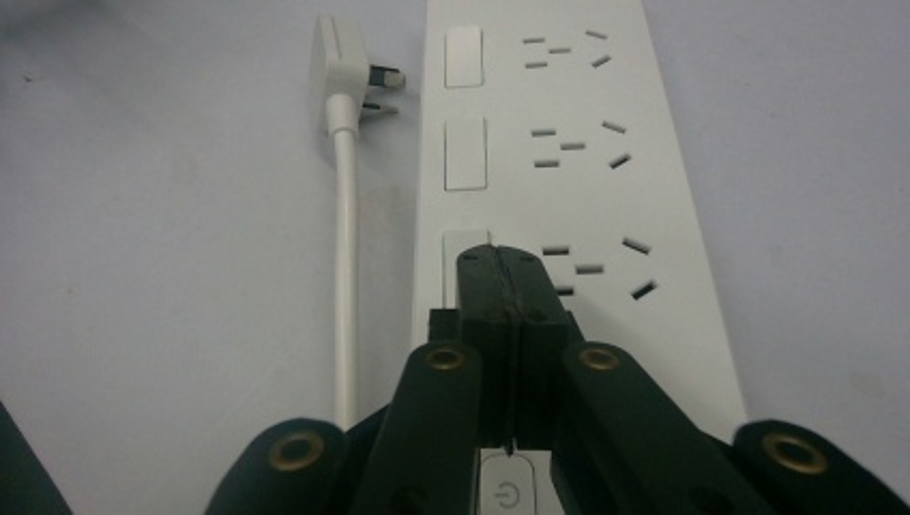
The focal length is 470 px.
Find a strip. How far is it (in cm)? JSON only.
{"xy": [580, 183], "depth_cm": 14.7}
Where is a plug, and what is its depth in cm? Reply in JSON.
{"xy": [340, 65], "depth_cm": 16.4}
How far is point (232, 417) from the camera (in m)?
0.152
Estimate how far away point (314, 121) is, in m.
0.185
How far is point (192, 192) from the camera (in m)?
0.192
